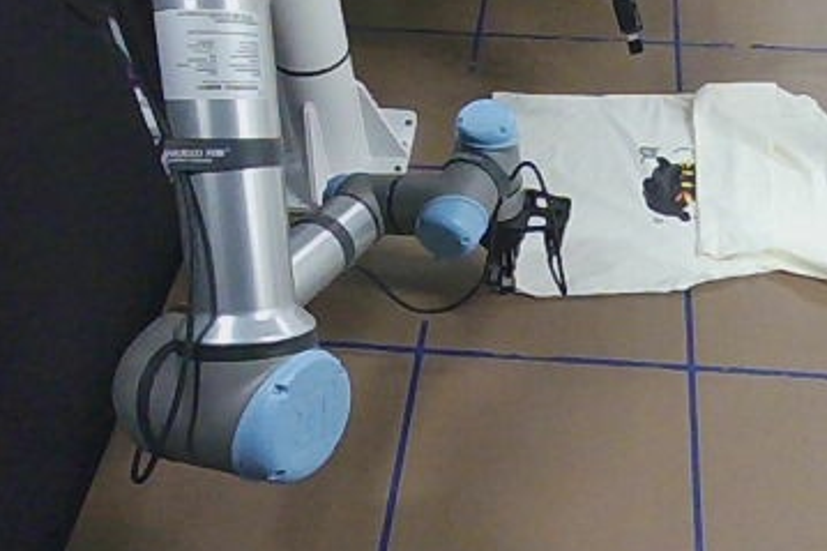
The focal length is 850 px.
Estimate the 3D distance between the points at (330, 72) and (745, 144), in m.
0.72
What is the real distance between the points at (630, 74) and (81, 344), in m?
1.08
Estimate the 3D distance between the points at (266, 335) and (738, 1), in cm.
148.7
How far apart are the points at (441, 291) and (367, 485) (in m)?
0.34
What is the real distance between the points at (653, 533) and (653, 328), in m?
0.33
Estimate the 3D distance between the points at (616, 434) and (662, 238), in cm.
37.8
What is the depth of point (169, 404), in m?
0.71
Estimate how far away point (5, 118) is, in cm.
96.2
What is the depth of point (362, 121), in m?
1.40
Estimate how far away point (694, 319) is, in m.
1.29
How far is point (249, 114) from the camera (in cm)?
64.8
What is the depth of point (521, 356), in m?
1.25
